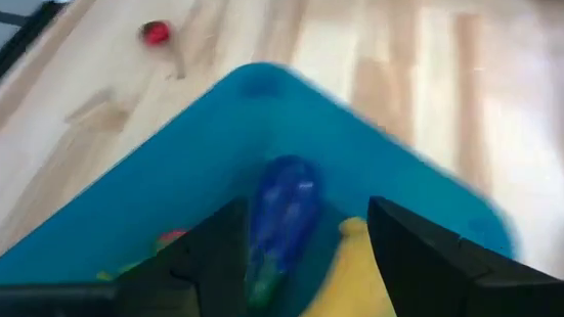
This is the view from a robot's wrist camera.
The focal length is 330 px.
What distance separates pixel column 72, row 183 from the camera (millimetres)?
It's roughly 188 mm from the lens.
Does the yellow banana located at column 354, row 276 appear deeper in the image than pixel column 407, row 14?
no
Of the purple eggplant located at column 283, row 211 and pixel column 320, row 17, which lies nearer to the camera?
The purple eggplant located at column 283, row 211 is closer.
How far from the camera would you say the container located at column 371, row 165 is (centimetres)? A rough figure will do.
I'd estimate 14 cm.
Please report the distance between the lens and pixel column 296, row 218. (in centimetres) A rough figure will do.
I'd say 14 cm.
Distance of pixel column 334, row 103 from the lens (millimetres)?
That's 135 mm.
